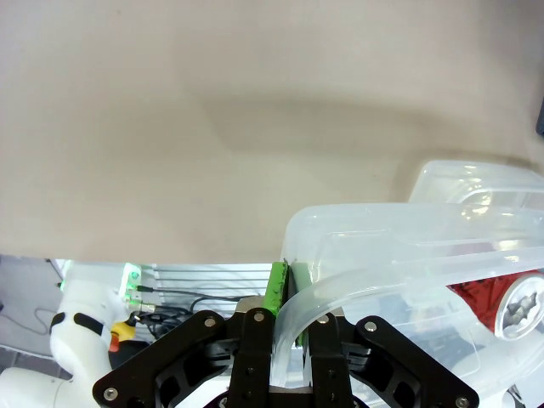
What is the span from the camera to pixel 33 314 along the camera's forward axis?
193.5 cm

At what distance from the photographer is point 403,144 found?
353 mm

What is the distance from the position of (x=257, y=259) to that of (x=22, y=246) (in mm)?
385

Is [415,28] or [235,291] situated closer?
[415,28]

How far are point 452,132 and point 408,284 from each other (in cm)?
31.6

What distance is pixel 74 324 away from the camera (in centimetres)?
41.4

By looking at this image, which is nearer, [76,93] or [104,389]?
[104,389]

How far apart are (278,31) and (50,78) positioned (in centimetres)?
24.7

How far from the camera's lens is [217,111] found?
0.306m

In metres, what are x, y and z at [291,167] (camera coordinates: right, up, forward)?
(0.023, 0.049, 0.357)

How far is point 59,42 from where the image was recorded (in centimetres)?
23.0

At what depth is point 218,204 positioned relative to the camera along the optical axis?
1.233ft

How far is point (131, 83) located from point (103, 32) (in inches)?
2.51

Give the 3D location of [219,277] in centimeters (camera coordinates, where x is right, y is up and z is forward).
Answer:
(-11.6, -15.3, 66.6)

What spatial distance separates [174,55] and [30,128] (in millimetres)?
200

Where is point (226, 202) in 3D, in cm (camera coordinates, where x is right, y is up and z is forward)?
(-5.6, 0.7, 37.6)

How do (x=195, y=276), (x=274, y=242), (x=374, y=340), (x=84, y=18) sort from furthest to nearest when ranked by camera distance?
(x=195, y=276)
(x=274, y=242)
(x=84, y=18)
(x=374, y=340)

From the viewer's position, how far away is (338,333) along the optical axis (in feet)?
0.331

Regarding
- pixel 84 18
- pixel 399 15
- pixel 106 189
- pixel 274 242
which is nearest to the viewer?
pixel 84 18

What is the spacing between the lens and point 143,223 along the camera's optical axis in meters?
0.380

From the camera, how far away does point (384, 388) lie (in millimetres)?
93

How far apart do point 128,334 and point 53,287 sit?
1623 millimetres

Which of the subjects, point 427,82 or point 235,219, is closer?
point 427,82
